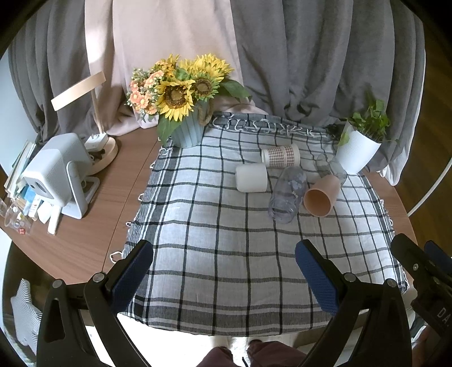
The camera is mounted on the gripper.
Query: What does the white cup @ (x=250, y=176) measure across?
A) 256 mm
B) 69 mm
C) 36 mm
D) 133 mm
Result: B
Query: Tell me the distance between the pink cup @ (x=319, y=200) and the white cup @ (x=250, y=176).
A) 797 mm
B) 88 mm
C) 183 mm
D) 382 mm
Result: C
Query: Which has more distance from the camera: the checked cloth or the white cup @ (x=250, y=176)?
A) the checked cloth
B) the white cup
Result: B
